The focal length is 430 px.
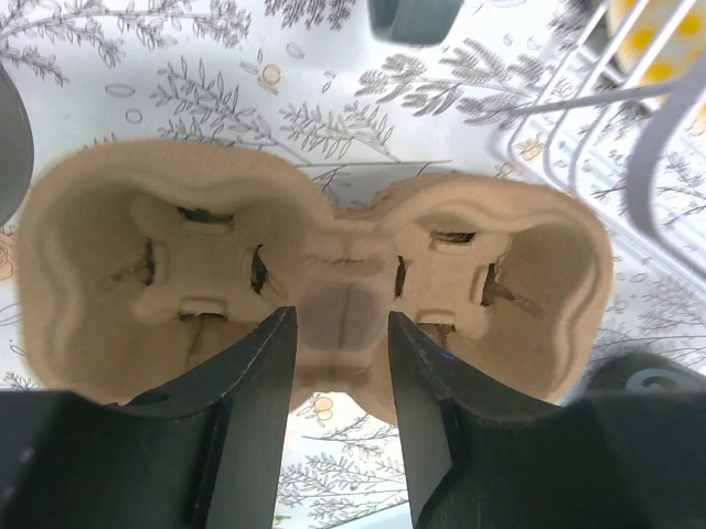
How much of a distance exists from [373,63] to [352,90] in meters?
0.015

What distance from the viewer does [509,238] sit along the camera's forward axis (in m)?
0.198

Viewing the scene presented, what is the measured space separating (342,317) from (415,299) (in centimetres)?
5.8

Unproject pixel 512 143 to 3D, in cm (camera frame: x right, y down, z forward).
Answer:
(8.0, -5.9, 20.4)

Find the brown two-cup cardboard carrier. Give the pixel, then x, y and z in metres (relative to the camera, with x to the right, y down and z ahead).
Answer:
[331,265], at (-0.005, -0.001, 0.154)

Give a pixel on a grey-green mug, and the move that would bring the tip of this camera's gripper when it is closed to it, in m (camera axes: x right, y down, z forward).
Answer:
[414, 17], offset (0.018, -0.079, -0.045)

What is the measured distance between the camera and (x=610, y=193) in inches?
9.16

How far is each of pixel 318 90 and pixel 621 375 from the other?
236 millimetres

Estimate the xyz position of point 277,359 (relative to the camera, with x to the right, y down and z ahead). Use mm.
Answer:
(-17, 23, 111)

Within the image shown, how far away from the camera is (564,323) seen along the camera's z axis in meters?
0.177

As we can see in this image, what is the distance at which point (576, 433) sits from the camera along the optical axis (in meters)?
0.035

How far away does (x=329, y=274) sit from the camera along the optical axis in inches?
6.04

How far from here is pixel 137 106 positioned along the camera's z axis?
0.609ft

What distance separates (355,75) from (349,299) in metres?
0.105

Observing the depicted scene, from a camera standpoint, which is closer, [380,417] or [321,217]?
[321,217]

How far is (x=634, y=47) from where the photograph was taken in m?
0.183

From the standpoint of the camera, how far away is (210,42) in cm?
18.2

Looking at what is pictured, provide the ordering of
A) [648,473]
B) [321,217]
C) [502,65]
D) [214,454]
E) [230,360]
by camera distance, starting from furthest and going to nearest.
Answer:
[502,65], [321,217], [230,360], [214,454], [648,473]

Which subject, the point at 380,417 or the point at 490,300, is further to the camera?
the point at 490,300
